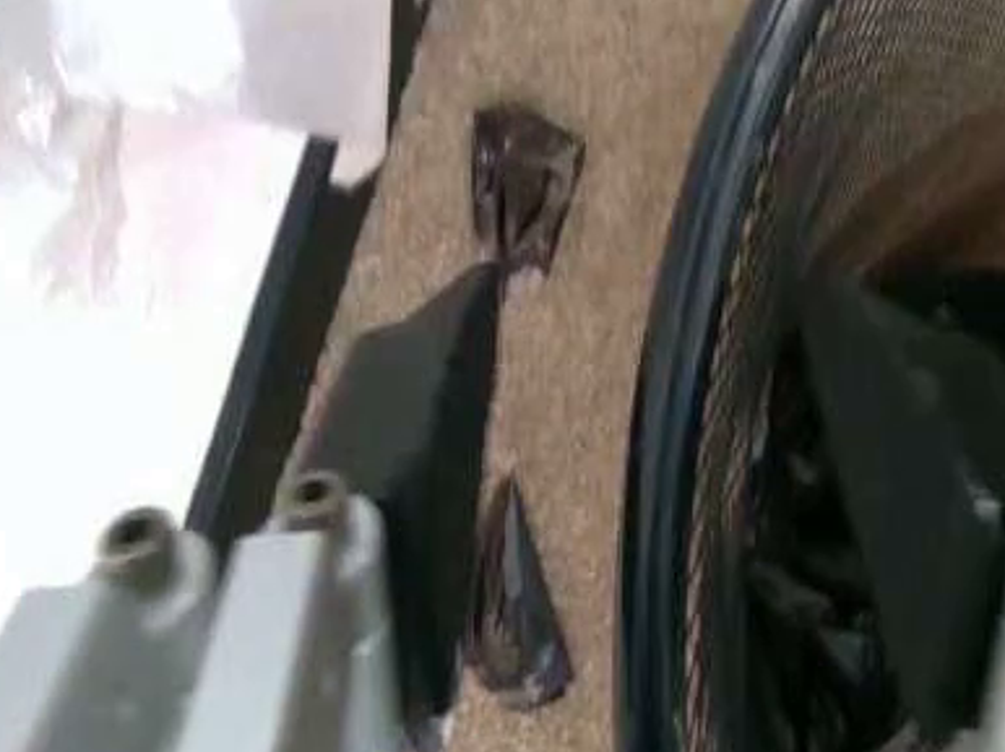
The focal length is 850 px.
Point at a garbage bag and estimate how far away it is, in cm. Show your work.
Location: (527, 160)
Endpoints: (472, 189), (574, 189)
Apparent span = 574 - 472 = 102 px
Real span ~ 4.6 cm
Depth = focal length * real span / apparent span = 850 * 4.6 / 102 = 38.3 cm
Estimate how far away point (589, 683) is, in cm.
36.7
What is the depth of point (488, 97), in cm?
39.1
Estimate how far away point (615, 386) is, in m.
0.38
